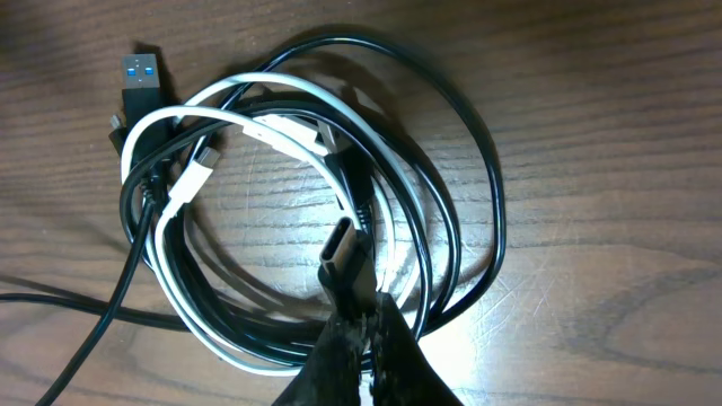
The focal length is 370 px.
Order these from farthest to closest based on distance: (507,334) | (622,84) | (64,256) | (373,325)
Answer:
(64,256)
(507,334)
(622,84)
(373,325)

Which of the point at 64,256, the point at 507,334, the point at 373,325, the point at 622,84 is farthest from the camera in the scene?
the point at 64,256

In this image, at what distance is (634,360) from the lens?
150 mm

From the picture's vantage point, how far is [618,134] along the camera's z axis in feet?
0.397

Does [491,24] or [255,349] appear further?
[255,349]

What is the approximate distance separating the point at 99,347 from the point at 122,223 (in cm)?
9.9

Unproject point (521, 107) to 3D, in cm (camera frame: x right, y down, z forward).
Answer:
(5.5, -3.2, 12.3)

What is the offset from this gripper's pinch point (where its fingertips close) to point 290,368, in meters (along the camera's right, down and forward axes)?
(-0.030, 0.039, 0.067)

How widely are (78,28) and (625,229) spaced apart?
0.217 m

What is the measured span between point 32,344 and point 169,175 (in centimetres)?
16.0

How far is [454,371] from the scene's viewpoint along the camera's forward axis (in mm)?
167

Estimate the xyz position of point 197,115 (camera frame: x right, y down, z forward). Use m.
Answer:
(-0.061, -0.033, 0.139)

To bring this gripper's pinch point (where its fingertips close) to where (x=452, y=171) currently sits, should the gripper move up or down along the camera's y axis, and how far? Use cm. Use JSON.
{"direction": "up", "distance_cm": 4.6}

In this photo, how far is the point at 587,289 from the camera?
14.2 cm

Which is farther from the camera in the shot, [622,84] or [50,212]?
[50,212]

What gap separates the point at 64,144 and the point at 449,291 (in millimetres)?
175

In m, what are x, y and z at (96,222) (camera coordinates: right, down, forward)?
(-0.123, 0.010, 0.170)

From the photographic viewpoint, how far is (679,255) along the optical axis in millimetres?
132

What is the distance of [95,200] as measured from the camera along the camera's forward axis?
0.166m

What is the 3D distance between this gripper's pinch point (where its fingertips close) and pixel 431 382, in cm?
3.9

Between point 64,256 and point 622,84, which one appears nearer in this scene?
point 622,84

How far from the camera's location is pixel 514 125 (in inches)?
4.94

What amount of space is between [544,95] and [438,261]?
0.072 meters

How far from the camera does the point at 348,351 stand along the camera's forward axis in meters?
0.067

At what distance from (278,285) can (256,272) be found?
11 millimetres

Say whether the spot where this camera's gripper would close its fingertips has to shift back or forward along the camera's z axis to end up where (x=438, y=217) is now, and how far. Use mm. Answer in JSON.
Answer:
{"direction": "forward", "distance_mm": 47}

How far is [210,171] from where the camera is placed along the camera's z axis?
141mm
